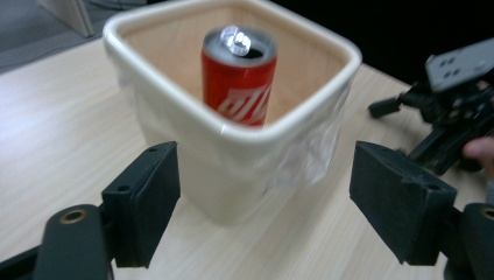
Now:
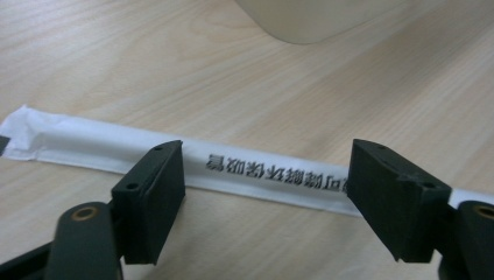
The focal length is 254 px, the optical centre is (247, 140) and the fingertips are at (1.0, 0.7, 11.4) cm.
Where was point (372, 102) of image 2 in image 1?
[282, 255]
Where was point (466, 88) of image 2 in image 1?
[334, 226]
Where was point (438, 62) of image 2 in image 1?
[317, 212]
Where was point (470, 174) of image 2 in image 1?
out of view
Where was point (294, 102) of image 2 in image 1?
[238, 271]
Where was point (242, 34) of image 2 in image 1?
[200, 228]
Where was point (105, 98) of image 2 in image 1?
out of view
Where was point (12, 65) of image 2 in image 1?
out of view
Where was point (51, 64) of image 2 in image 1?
out of view
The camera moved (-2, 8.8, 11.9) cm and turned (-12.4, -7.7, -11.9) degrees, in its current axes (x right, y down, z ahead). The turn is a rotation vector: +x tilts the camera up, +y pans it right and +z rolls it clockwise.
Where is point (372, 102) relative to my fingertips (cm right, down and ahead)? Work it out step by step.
Match in image 1: (282, 255)
Lens distortion: small
Corrected for the turn = (282, 255) rotated by (12.4, 7.7, 11.9) degrees = (296, 204)
Disparity in y = 204 - 102 = 102 px
Pixels from centre = 204 - 140 = 64 px
Depth = (focal length · move down - pixels from centre · move ahead) / disparity = (254 · 8.8 - 64 · 11.9) / 102 = (2235.2 - 761.6) / 102 = 1473.6 / 102 = 14.4 cm
Right of the camera = (x - centre x) · depth / focal length = (372 - 247) · 14.4 / 254 = 7.1 cm
Down from the camera = (y - centre y) · depth / focal length = (102 - 140) · 14.4 / 254 = -2.2 cm
From the fingertips = (right, down, depth) - fingertips = (7.1, -2.2, 14.4) - (1.0, 0.7, 11.4) = (6.1, -2.9, 3.0) cm
Between the fingers? no
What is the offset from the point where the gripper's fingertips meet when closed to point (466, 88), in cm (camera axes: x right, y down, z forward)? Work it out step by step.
Match in image 1: (334, 226)
Lens distortion: small
Corrected for the turn = (334, 226) rotated by (12.4, 7.7, 11.9) degrees = (354, 190)
Disparity in x = 354 - 466 = -112 px
Pixels from centre = 354 - 247 = 107 px
Depth = (focal length · move right - pixels from centre · move ahead) / disparity = (254 · (-2) - 107 · 11.9) / (-112) = (-508 - 1273.3) / (-112) = -1781.3 / (-112) = 15.9 cm
Right of the camera ≈ 13.9 cm
Down from the camera ≈ -3.3 cm
From the fingertips = (right, down, depth) - fingertips = (13.9, -3.3, 15.9) - (1.0, 0.7, 11.4) = (12.9, -4.0, 4.5) cm
Between the fingers? no
